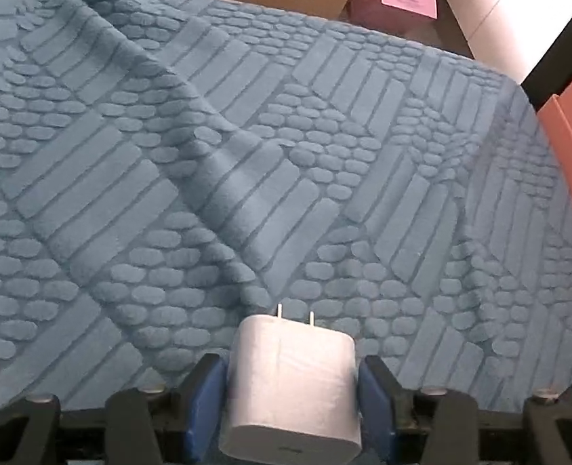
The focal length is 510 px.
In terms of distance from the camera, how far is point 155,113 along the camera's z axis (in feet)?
0.780

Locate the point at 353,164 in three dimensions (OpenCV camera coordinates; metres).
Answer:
(0.035, -0.036, 0.262)

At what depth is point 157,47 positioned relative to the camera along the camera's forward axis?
0.867 feet

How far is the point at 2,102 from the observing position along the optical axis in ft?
0.691

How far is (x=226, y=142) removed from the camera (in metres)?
0.235

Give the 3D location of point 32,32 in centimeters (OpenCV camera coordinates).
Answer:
(-14.1, -11.2, 24.2)

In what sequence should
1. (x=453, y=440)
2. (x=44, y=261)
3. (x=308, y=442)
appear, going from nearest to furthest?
1. (x=453, y=440)
2. (x=308, y=442)
3. (x=44, y=261)

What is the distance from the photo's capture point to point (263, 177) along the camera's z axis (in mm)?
238

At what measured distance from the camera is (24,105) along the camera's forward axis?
217 mm

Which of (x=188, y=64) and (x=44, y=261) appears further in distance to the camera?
(x=188, y=64)

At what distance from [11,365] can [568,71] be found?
1.338 feet

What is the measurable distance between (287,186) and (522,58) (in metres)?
0.898

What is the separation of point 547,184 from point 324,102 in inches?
6.55

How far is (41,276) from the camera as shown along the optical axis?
7.05 inches

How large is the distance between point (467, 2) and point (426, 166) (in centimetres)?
105.7

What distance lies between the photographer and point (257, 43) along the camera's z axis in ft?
0.959

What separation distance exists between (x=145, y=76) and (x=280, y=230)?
0.107m

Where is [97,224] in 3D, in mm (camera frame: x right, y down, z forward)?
(-78, -4, 199)

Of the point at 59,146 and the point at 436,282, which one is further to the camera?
the point at 436,282

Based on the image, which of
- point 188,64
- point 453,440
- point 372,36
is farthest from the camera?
point 372,36

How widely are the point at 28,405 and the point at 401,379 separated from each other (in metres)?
0.158

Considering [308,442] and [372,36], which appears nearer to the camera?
[308,442]

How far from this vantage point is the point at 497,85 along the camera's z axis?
36.0 cm
